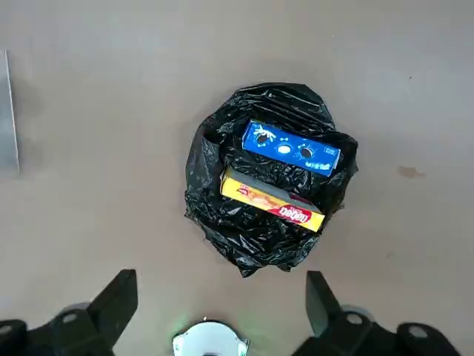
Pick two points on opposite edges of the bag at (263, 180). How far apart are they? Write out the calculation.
Actual span: about 33.5 cm
Endpoints: (205, 234), (332, 117)
Apparent span = sqrt((332 - 205)^2 + (234 - 117)^2) = 173 px
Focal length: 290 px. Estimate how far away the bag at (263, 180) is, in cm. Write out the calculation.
Depth = focal length * actual span / apparent span = 290 * 33.5 / 173 = 56.2 cm
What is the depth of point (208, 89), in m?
0.542
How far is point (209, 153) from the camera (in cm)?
51.2
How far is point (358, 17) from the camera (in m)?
0.512
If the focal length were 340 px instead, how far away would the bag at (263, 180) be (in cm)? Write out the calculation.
Depth = focal length * actual span / apparent span = 340 * 33.5 / 173 = 65.8 cm
